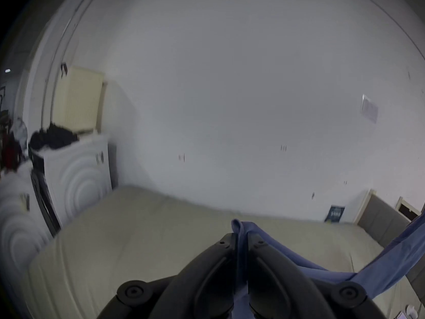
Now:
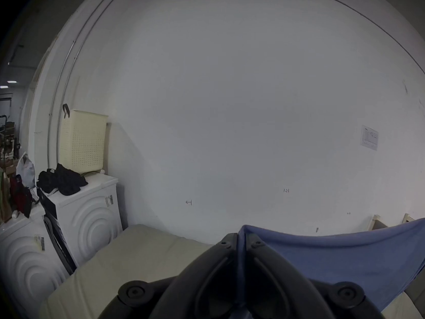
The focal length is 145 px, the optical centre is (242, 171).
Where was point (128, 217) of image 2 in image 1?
[118, 177]
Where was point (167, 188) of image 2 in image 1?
[160, 142]
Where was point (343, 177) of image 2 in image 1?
[341, 143]
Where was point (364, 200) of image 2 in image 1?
[361, 172]
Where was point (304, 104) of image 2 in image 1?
[304, 66]
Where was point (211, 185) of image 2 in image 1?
[206, 138]
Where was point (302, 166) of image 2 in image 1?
[300, 125]
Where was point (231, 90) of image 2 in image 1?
[232, 46]
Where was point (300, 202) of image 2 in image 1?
[297, 162]
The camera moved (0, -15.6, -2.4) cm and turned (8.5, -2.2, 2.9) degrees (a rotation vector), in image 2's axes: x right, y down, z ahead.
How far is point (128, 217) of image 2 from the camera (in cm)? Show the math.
Match in image 1: (118, 177)
Lens distortion: too large to triangulate
Estimated depth ≈ 100.4 cm
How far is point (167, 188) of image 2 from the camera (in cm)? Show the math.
Match in image 1: (160, 142)
Lens distortion: too large to triangulate
Estimated depth ≈ 94.8 cm
